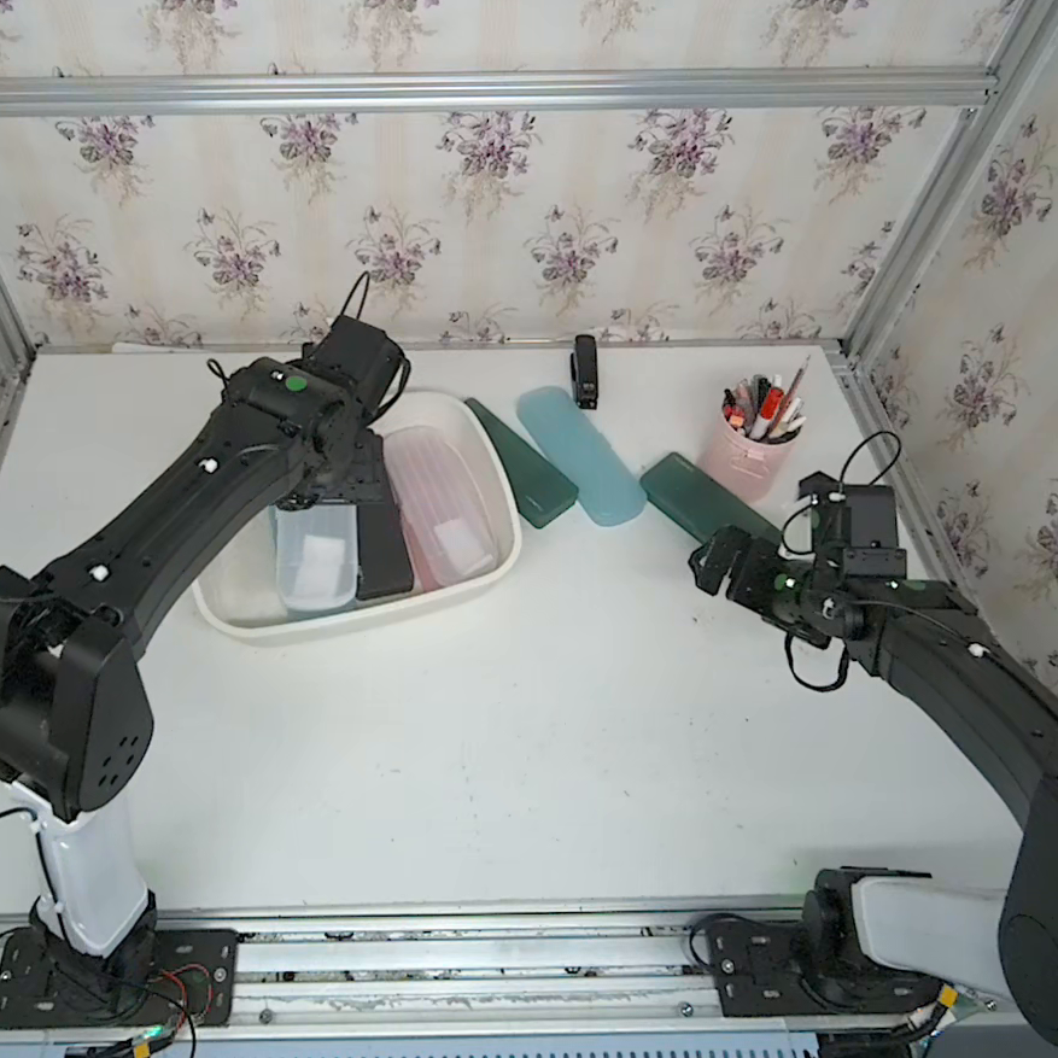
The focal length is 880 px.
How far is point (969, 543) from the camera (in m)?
1.06
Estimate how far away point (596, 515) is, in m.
1.05
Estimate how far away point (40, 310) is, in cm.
121.5
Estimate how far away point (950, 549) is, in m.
1.09
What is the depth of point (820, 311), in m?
1.25
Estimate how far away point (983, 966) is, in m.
0.51
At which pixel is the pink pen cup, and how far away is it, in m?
(760, 419), 1.015 m
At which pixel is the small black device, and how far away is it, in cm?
(584, 367), 117.0 cm
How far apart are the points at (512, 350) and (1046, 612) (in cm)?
69.2
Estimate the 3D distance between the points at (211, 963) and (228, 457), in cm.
47.5
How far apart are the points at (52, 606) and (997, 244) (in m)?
1.06
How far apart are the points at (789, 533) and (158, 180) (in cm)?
80.7
